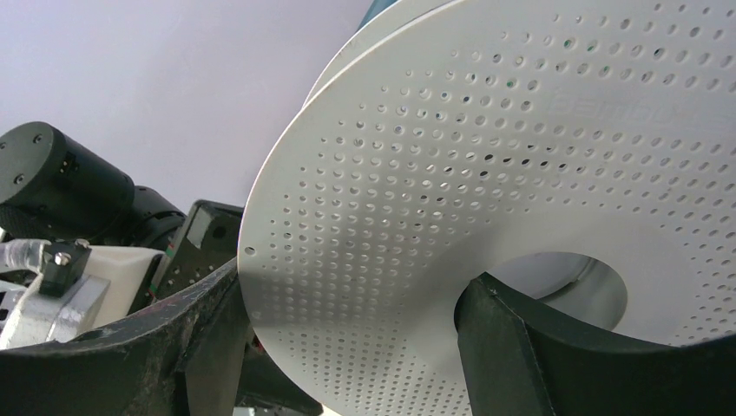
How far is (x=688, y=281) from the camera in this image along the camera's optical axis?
10.8 centimetres

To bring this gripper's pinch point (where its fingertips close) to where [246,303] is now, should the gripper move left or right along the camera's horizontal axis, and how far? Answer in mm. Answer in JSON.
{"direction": "left", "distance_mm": 34}

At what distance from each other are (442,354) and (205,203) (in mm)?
142

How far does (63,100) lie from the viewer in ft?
1.975

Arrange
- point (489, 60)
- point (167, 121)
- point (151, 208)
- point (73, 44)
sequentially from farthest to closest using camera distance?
point (167, 121) > point (73, 44) > point (151, 208) > point (489, 60)

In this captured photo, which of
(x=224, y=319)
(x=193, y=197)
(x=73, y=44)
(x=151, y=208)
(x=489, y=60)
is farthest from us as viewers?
(x=193, y=197)

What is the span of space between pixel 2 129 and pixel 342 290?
0.769 metres

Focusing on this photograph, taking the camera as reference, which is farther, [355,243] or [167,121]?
[167,121]

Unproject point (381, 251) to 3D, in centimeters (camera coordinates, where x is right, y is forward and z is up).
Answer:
(0.4, 10.4, -1.1)

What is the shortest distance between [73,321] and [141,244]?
9.6 cm

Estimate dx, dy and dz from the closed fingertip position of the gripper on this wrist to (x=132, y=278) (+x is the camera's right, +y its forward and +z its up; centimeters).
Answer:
(-11.4, 3.7, -1.4)

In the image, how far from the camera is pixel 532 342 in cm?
7.4

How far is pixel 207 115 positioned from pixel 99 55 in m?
0.182

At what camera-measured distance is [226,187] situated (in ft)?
2.680

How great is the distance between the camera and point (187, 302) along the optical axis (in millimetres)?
94

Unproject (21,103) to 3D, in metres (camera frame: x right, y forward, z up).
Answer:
(-0.545, 0.583, 0.169)

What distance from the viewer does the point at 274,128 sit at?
769 mm

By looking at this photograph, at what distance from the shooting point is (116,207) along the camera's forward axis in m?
0.237

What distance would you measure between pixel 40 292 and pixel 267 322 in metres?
0.107

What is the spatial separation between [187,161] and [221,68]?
205 mm

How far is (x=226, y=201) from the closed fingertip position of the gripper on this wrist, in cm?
76.1

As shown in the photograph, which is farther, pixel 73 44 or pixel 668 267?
pixel 73 44

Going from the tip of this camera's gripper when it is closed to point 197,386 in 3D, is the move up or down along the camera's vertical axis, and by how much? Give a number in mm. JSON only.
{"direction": "down", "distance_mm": 20}

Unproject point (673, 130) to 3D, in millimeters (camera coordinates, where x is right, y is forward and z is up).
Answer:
(70, 86, 19)

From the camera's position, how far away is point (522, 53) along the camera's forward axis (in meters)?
0.078

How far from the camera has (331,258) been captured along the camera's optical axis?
10.6 centimetres

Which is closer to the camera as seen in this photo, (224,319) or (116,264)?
(224,319)
